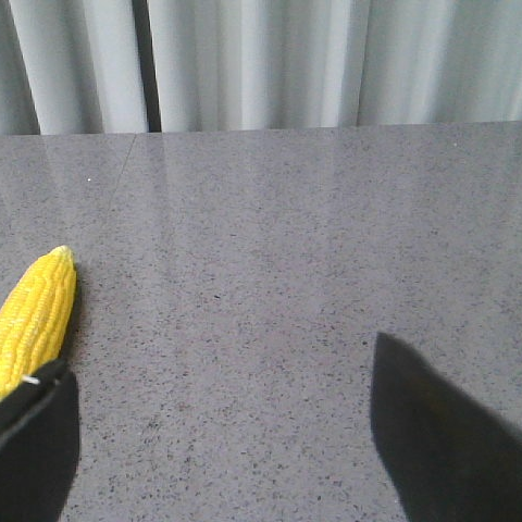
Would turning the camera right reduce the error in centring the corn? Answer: no
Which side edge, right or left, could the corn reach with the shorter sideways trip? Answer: left
